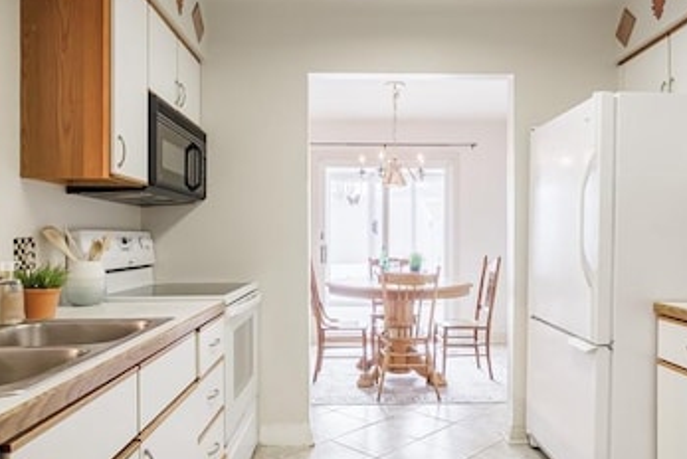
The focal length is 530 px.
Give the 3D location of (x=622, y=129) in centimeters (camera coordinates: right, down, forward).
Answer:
(107, -38, 197)

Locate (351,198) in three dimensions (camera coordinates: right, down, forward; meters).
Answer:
(0.11, -0.34, 6.13)

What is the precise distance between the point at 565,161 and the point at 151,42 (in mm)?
1803

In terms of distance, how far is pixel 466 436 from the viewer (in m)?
2.95

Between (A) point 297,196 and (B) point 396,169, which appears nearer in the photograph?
(A) point 297,196

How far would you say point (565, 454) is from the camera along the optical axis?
7.36 feet

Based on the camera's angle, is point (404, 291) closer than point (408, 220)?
Yes

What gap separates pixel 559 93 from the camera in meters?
2.89

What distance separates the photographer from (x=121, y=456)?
1.17 m

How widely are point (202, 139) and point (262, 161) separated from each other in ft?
1.07

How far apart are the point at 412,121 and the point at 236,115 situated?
322cm

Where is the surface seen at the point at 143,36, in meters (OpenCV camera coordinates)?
(-0.76, -0.74, 2.14)

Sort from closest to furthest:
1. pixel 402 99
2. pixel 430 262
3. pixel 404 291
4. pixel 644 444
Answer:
pixel 644 444 → pixel 404 291 → pixel 402 99 → pixel 430 262

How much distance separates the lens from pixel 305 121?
291cm

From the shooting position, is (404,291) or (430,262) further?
(430,262)

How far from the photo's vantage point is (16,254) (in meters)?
1.83

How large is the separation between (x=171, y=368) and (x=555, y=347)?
1709 millimetres

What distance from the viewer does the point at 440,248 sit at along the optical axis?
19.6ft

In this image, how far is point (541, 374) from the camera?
2559 millimetres

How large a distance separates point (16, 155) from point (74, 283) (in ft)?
1.54

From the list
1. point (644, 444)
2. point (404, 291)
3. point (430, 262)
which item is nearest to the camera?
point (644, 444)

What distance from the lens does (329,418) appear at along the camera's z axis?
3300mm

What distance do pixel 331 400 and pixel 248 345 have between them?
1.25m
